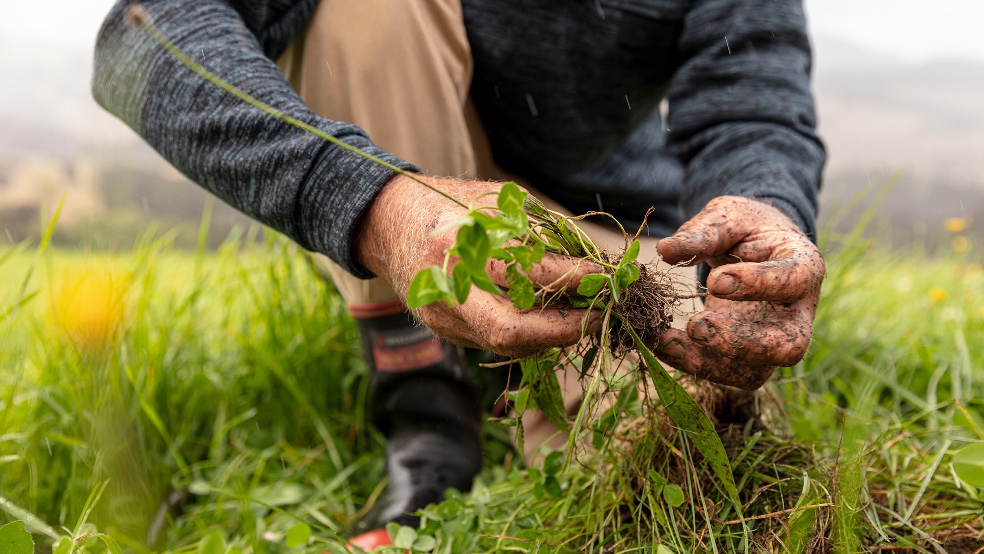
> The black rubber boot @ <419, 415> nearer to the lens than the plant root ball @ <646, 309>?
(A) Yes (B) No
B
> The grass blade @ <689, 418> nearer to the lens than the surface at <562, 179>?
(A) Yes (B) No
A
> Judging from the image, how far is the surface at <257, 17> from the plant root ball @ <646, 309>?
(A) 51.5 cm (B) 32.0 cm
A
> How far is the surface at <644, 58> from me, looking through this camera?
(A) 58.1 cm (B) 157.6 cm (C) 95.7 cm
C
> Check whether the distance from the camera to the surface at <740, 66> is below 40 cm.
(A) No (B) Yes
A
